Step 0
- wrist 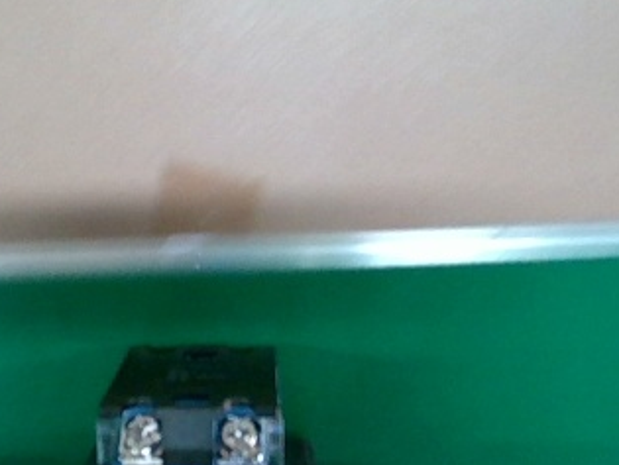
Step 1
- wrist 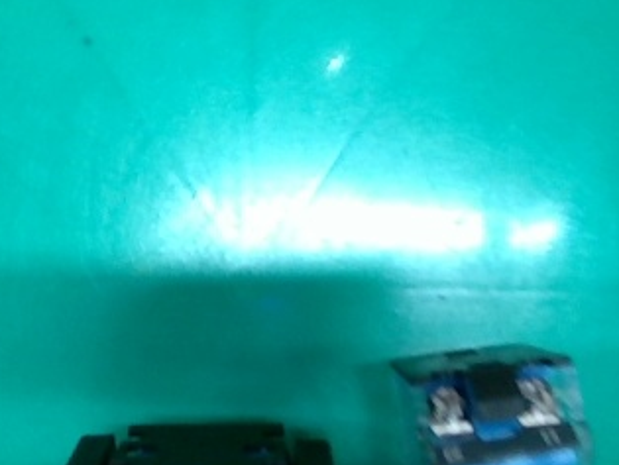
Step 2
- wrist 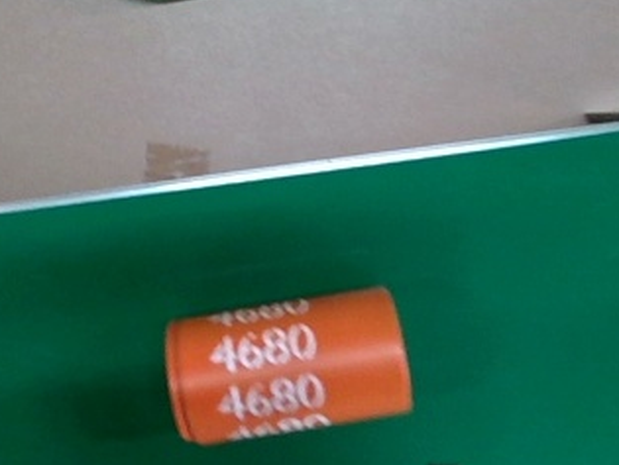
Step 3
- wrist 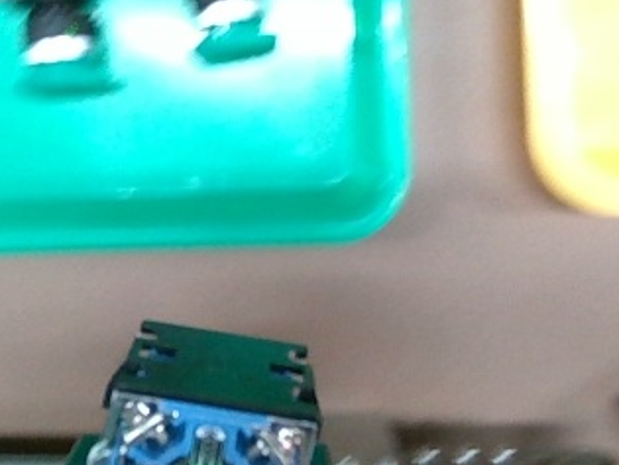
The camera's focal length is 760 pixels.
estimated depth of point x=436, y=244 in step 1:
17.7 centimeters.
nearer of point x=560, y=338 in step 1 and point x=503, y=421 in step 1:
Point x=503, y=421 in step 1.
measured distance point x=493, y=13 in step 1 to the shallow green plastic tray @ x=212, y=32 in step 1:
6.6 centimeters.
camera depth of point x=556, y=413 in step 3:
35.8 centimeters.
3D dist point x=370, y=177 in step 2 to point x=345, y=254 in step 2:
3.0 centimeters.
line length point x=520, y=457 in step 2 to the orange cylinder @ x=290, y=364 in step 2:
12.1 centimeters.
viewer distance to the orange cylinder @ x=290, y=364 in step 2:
23.9 centimeters.
